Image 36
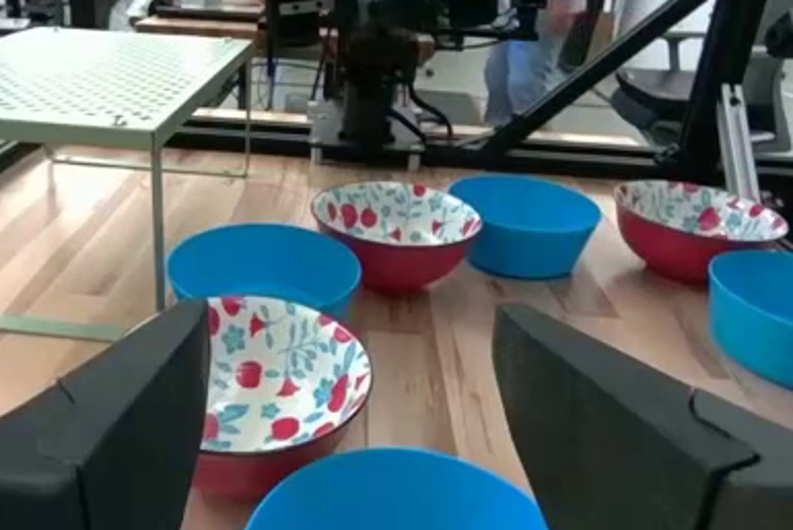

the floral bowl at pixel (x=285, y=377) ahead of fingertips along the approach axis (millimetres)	202
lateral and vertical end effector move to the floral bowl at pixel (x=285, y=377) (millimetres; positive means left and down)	+21, +140
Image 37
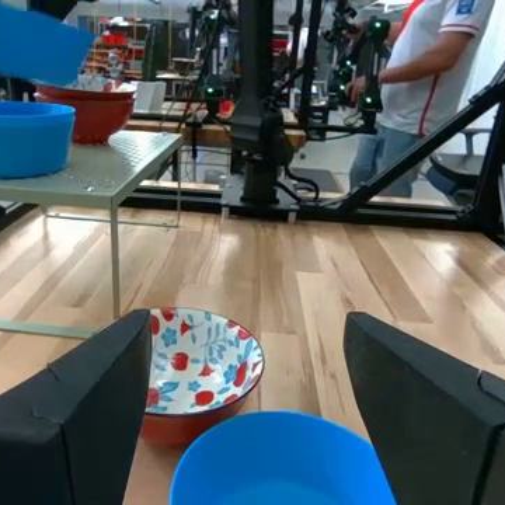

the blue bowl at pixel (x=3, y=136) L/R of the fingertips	left
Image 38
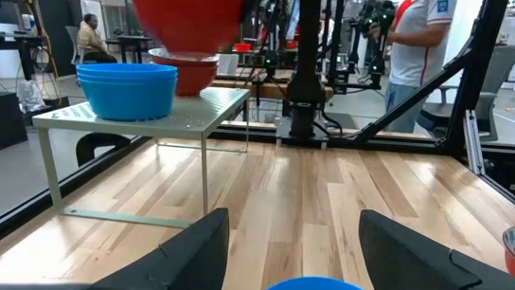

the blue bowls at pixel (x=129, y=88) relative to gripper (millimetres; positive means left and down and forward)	+177, -26, +268
